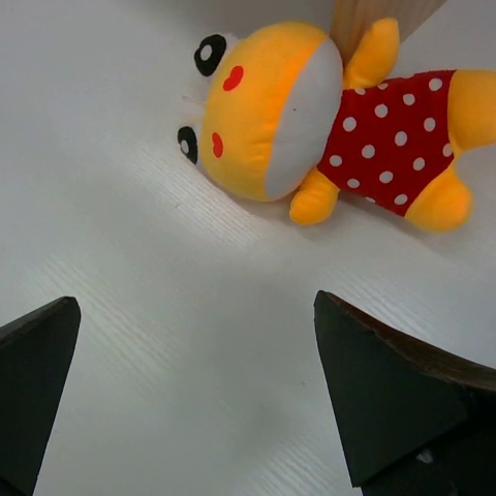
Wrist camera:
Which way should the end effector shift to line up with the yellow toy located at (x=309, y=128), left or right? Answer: Right.
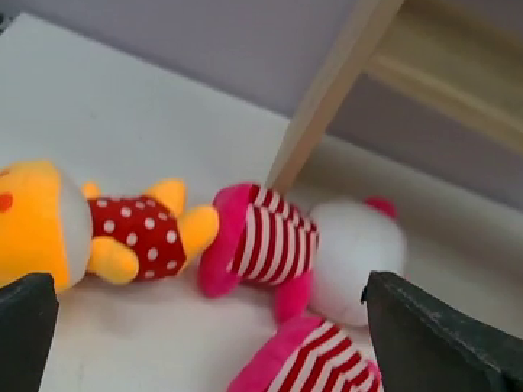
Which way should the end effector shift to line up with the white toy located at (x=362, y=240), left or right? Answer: Right.
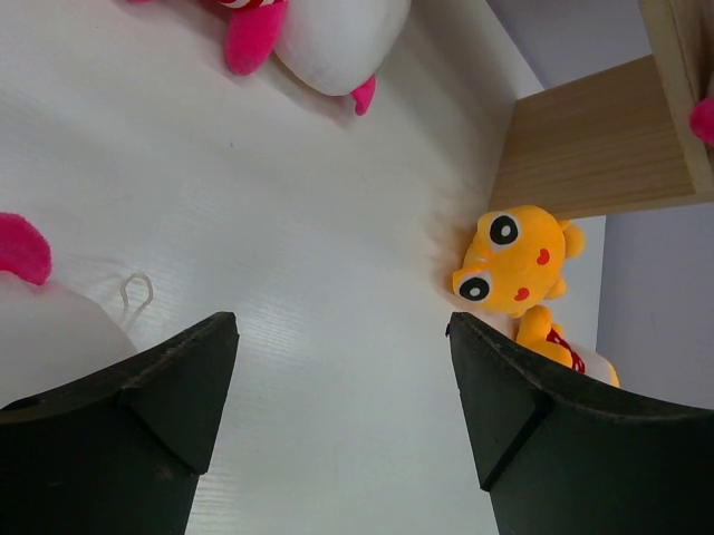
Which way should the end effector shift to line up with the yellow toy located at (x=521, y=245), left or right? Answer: Right.
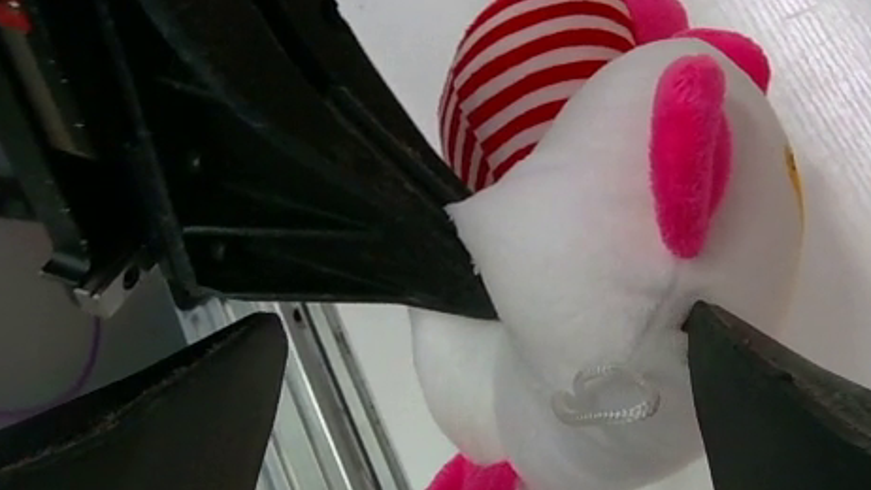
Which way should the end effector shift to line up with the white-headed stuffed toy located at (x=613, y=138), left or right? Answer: Right.
